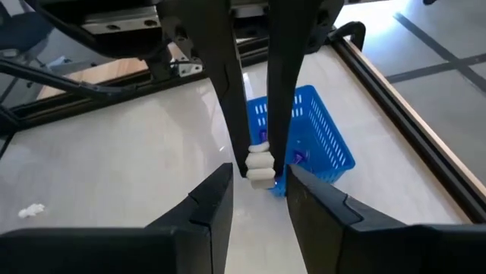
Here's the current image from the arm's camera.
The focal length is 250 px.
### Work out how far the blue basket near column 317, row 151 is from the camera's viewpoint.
14.5 inches

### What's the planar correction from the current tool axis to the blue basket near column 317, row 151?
right by 4.0 inches, down by 3.8 inches

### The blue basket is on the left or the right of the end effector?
right

